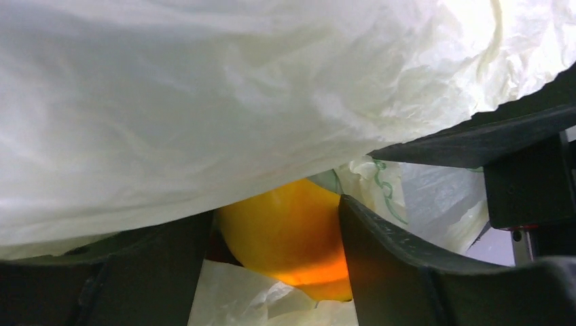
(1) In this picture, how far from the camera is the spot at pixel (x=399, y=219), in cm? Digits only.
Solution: 22.2
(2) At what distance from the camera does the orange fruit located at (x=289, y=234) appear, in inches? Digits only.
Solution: 5.0
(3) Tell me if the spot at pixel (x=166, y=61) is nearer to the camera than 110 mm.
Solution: Yes.
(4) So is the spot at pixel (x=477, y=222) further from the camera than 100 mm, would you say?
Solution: Yes.
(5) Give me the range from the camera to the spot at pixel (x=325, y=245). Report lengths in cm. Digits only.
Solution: 13.4
